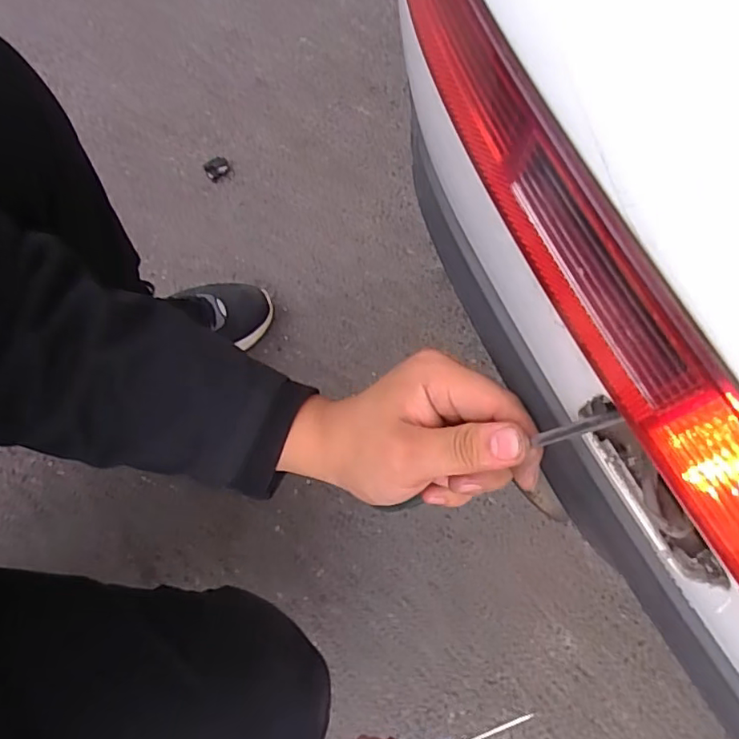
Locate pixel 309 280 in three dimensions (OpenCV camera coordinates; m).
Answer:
(-0.089, -0.133, 0.843)

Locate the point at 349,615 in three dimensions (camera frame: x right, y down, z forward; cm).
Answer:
(-2.5, 29.9, 69.2)

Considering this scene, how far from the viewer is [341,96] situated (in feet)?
3.139

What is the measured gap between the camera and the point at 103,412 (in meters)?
0.319

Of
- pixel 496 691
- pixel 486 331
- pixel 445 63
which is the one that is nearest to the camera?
pixel 445 63

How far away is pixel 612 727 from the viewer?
653 millimetres

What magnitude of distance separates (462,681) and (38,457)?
0.607 m

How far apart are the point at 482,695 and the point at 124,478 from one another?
517 mm

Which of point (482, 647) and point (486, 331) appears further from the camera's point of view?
point (482, 647)

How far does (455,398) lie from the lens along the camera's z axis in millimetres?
281

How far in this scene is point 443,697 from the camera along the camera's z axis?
0.665 metres

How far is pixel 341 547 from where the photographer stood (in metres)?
0.721

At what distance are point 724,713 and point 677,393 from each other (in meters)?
0.172

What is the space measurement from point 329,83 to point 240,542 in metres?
0.767

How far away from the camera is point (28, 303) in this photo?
312mm

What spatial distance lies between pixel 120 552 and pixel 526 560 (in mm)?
507

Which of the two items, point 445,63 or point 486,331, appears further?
point 486,331

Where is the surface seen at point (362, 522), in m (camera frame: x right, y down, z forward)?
(-0.009, 0.197, 0.734)

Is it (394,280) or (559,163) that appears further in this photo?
(394,280)

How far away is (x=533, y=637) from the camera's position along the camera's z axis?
68.4cm

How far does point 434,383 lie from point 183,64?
0.968m

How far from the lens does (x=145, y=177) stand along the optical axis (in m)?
0.905

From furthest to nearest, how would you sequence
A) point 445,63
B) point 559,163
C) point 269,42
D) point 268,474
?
point 269,42 > point 268,474 > point 445,63 > point 559,163
